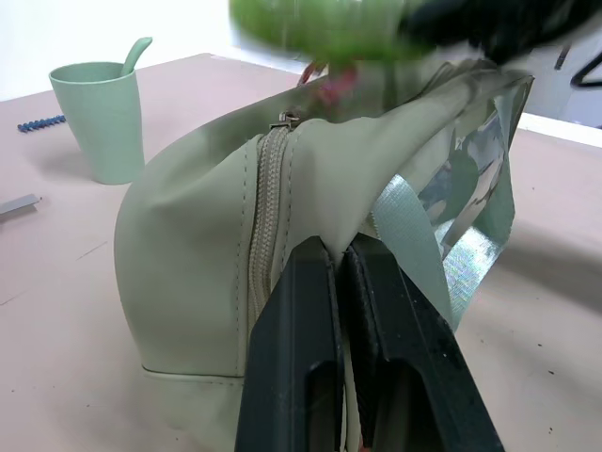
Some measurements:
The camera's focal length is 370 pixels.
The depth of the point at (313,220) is 10.2 centimetres.
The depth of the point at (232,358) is 12.8 centimetres.
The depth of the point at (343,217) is 9.4 centimetres.
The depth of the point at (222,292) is 12.2 centimetres.
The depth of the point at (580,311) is 26.9 centimetres.
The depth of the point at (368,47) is 12.0 centimetres.
